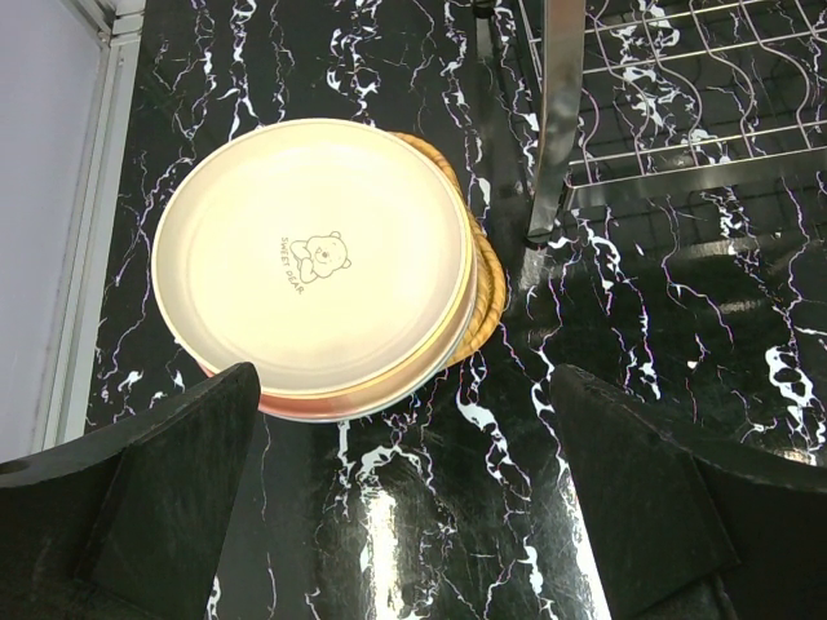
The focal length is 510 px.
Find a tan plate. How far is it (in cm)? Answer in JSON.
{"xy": [312, 252], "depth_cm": 34.2}
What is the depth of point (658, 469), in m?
0.089
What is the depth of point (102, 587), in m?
0.075
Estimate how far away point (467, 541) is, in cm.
34.1
